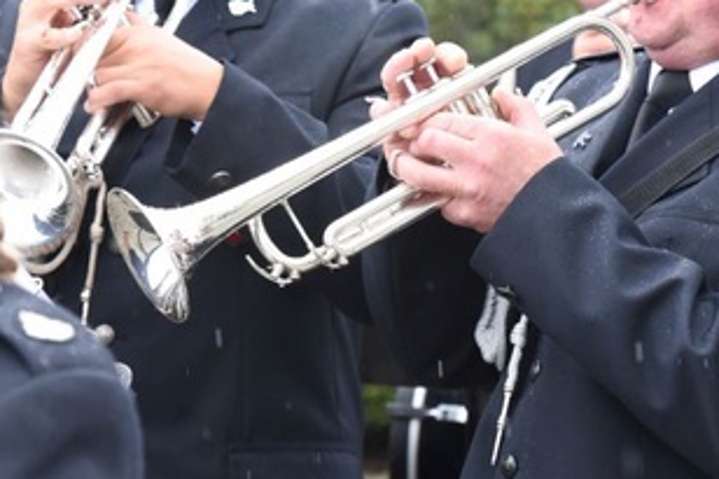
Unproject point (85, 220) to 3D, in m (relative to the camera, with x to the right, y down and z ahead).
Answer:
(-0.46, -0.03, 4.12)

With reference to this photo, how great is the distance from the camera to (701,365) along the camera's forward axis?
3279mm

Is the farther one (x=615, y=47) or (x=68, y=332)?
(x=615, y=47)

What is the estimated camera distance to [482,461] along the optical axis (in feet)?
12.1

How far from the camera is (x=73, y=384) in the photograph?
219cm

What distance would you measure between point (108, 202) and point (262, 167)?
10.6 inches

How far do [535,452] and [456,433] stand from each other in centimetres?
289

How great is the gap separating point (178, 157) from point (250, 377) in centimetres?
39

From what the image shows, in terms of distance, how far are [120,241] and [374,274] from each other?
42 centimetres

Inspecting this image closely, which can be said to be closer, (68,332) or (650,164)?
(68,332)

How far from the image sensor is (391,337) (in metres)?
4.06

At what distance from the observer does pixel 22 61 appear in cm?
416

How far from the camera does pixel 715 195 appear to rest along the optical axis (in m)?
3.56

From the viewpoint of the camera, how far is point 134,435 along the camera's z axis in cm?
224

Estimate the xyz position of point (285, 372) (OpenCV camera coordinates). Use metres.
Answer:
(-0.12, 0.22, 4.14)

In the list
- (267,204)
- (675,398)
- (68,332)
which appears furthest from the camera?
(267,204)

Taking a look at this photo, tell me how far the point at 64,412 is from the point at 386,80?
72.2 inches

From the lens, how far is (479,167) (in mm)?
3566

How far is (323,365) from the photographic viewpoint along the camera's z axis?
13.8 feet

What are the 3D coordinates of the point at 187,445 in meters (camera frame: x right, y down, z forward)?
(-0.28, 0.34, 4.05)

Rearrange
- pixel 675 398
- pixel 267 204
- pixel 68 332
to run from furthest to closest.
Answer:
pixel 267 204, pixel 675 398, pixel 68 332

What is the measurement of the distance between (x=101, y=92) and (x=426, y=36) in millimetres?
612

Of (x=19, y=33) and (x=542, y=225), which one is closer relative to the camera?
(x=542, y=225)
